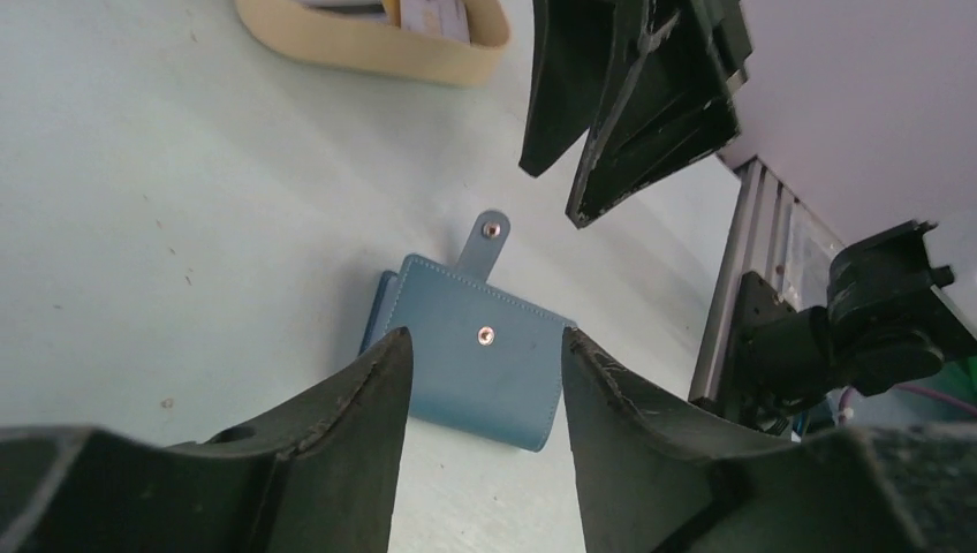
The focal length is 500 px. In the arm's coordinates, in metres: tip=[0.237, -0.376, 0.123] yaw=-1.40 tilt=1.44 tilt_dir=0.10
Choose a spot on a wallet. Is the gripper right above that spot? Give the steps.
Wallet: pixel (486, 336)
Spot straight below the gripper: (367, 426)
Error right in the picture ≈ 0.045 m
Error up in the picture ≈ 0.042 m
Picture right, in the arm's axes = (cos(yaw), sin(yaw)) = (cos(-1.40), sin(-1.40)) = (0.170, -0.985)
Picture up, in the arm's axes = (-sin(yaw), cos(yaw)) = (0.985, 0.170)
Move = error right * picture right + error up * picture up = 0.045 * (0.170, -0.985) + 0.042 * (0.985, 0.170) = (0.049, -0.037) m
New position = tip + move = (0.237, -0.376) + (0.049, -0.037) = (0.286, -0.413) m
Distance to move = sqrt(0.049^2 + (-0.037)^2) = 0.061 m
Lined up (within 0.02 m)? 0.061 >= 0.02, so no
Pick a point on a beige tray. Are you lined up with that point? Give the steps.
Beige tray: pixel (310, 35)
Spot straight below the gripper: (367, 426)
Error right in the picture ≈ -0.073 m
Error up in the picture ≈ 0.216 m
Picture right, in the arm's axes = (cos(yaw), sin(yaw)) = (cos(-1.40), sin(-1.40)) = (0.170, -0.985)
Picture up, in the arm's axes = (-sin(yaw), cos(yaw)) = (0.985, 0.170)
Move = error right * picture right + error up * picture up = -0.073 * (0.170, -0.985) + 0.216 * (0.985, 0.170) = (0.200, 0.109) m
New position = tip + move = (0.237, -0.376) + (0.200, 0.109) = (0.437, -0.267) m
Distance to move = sqrt(0.200^2 + 0.109^2) = 0.228 m
Lined up (within 0.02 m)? 0.228 >= 0.02, so no
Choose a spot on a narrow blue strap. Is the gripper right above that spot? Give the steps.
Narrow blue strap: pixel (490, 230)
Spot straight below the gripper: (367, 426)
Error right in the picture ≈ 0.050 m
Error up in the picture ≈ 0.113 m
Picture right, in the arm's axes = (cos(yaw), sin(yaw)) = (cos(-1.40), sin(-1.40)) = (0.170, -0.985)
Picture up, in the arm's axes = (-sin(yaw), cos(yaw)) = (0.985, 0.170)
Move = error right * picture right + error up * picture up = 0.050 * (0.170, -0.985) + 0.113 * (0.985, 0.170) = (0.120, -0.030) m
New position = tip + move = (0.237, -0.376) + (0.120, -0.030) = (0.357, -0.406) m
Distance to move = sqrt(0.120^2 + (-0.030)^2) = 0.124 m
Lined up (within 0.02 m)? 0.124 >= 0.02, so no
